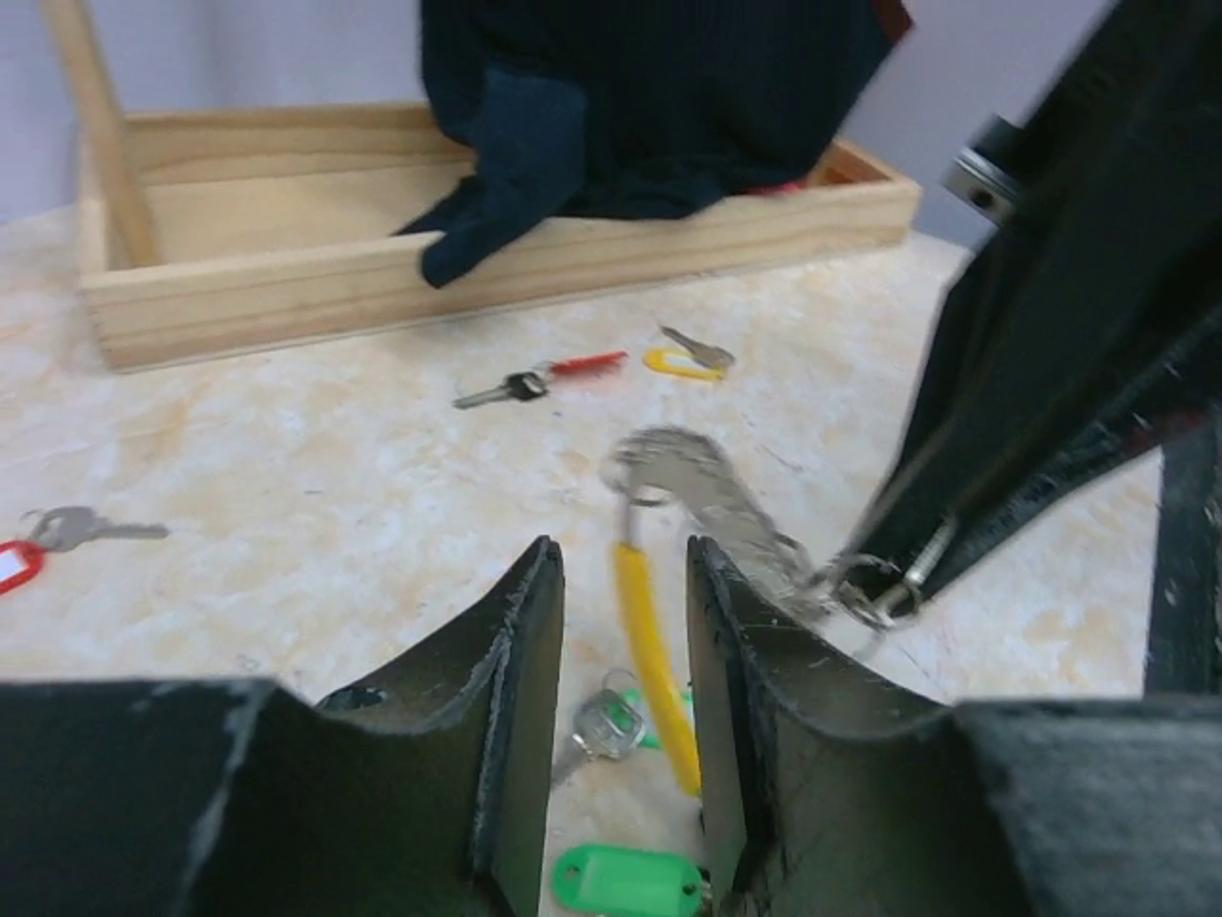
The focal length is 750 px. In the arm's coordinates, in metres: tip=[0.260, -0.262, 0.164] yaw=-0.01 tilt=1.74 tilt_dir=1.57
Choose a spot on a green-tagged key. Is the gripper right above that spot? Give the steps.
Green-tagged key: at (596, 879)
Going straight down, the gripper lands at: (591, 848)
Gap right in the image ≈ 0.002 m
Gap up in the image ≈ -0.010 m
Image right, in the arm's axes = (cos(yaw), sin(yaw)) = (cos(-0.01), sin(-0.01)) = (1.000, -0.010)
Image up, in the arm's axes = (-sin(yaw), cos(yaw)) = (0.010, 1.000)
Move = gap right * image right + gap up * image up = 0.002 * (1.000, -0.010) + (-0.010) * (0.010, 1.000) = (0.002, -0.010) m
Goal = tip + move = (0.260, -0.262) + (0.002, -0.010) = (0.262, -0.272) m
Length of the move = sqrt(0.002^2 + (-0.010)^2) = 0.010 m
Lined up (within 0.02 m)? 0.010 < 0.02, so yes
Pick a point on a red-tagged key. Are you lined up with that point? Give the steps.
Red-tagged key: at (23, 558)
Going straight down, the gripper lands at: (591, 848)
Gap right in the image ≈ -0.237 m
Gap up in the image ≈ 0.101 m
Image right, in the arm's axes = (cos(yaw), sin(yaw)) = (cos(-0.01), sin(-0.01)) = (1.000, -0.010)
Image up, in the arm's axes = (-sin(yaw), cos(yaw)) = (0.010, 1.000)
Move = gap right * image right + gap up * image up = -0.237 * (1.000, -0.010) + 0.101 * (0.010, 1.000) = (-0.236, 0.103) m
Goal = tip + move = (0.260, -0.262) + (-0.236, 0.103) = (0.024, -0.159) m
Length of the move = sqrt((-0.236)^2 + 0.103^2) = 0.257 m
Lined up (within 0.02 m)? 0.257 >= 0.02, so no
